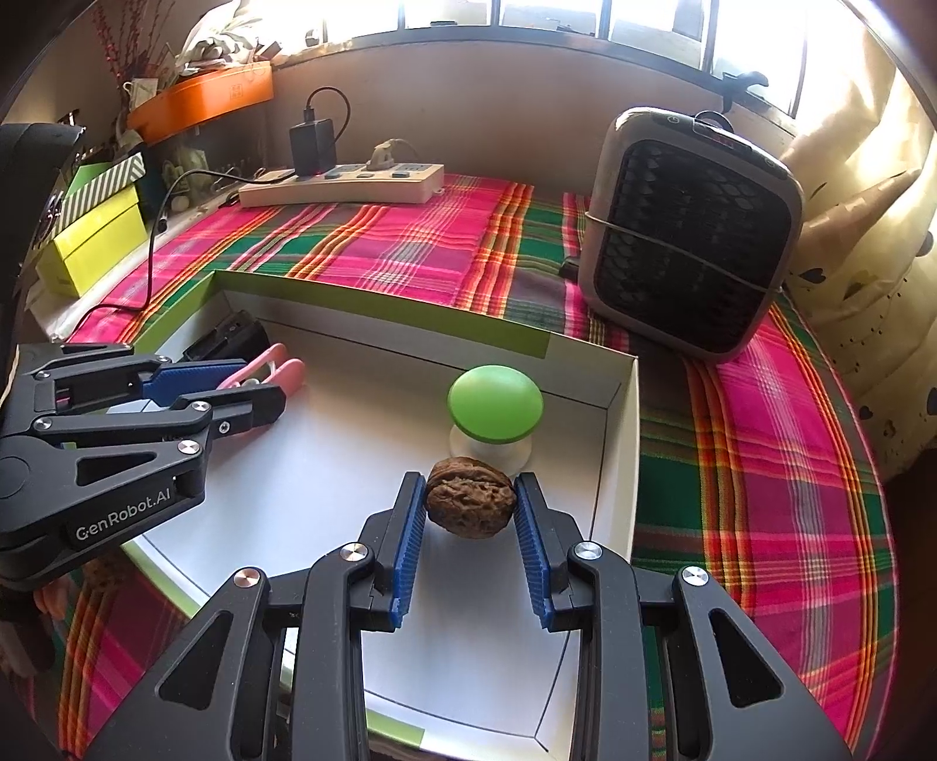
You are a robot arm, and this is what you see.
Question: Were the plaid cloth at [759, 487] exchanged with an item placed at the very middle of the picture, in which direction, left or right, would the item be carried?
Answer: right

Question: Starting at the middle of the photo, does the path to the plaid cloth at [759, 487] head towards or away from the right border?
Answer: towards

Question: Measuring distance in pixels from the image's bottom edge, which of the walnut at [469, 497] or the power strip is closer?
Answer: the walnut

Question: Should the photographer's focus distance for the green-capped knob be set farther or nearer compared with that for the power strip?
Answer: nearer

